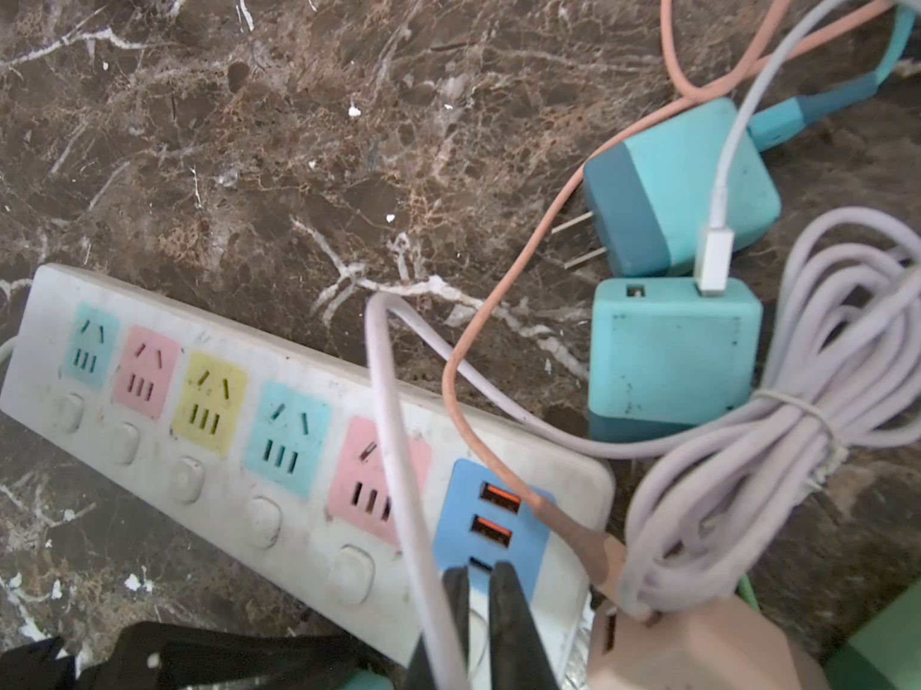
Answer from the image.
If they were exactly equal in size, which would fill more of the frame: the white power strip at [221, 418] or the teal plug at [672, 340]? The teal plug.
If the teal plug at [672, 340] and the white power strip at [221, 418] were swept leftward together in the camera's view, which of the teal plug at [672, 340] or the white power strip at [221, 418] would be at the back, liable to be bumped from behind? The teal plug.
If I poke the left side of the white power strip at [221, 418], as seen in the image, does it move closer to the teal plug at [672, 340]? Yes.
